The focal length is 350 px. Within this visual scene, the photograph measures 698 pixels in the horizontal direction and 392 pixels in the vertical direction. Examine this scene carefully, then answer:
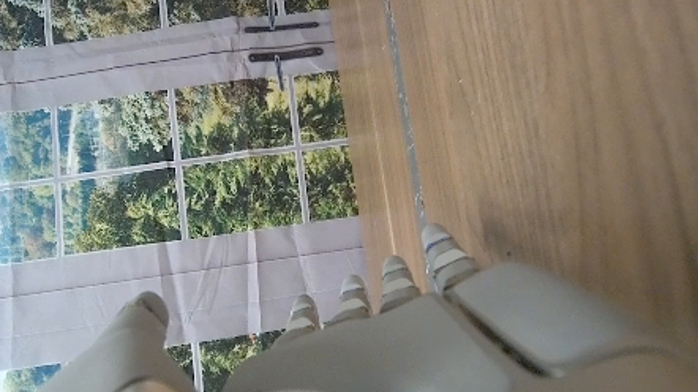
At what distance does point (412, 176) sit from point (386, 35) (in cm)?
13.0

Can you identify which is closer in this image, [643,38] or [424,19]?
[643,38]

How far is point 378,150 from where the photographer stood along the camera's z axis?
43.1cm

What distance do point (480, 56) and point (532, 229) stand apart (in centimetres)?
9.0

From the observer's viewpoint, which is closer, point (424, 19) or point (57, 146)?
point (424, 19)

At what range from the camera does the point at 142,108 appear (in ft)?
1.788

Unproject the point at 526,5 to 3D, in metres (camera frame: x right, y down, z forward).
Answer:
(0.074, -0.074, 0.177)

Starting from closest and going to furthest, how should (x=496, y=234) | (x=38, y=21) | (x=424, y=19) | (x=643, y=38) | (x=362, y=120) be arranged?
(x=643, y=38)
(x=496, y=234)
(x=424, y=19)
(x=362, y=120)
(x=38, y=21)

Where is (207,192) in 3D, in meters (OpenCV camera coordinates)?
(-0.230, -0.006, 0.542)

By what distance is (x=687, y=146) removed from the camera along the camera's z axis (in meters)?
0.119

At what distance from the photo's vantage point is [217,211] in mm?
540

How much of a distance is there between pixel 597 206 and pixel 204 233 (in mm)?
501

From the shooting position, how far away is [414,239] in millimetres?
343

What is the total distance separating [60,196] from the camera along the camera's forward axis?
496 mm

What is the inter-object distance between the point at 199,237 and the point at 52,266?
0.233 meters

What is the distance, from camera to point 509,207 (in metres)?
0.199

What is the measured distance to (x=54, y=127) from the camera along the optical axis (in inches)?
20.28

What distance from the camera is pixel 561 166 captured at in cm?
16.4

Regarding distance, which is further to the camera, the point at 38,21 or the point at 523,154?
the point at 38,21

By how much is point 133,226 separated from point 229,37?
0.330 metres

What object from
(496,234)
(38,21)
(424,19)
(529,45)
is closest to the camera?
(529,45)

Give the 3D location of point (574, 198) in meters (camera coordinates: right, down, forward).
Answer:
(0.087, 0.002, 0.159)

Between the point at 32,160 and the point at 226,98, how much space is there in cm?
32.9
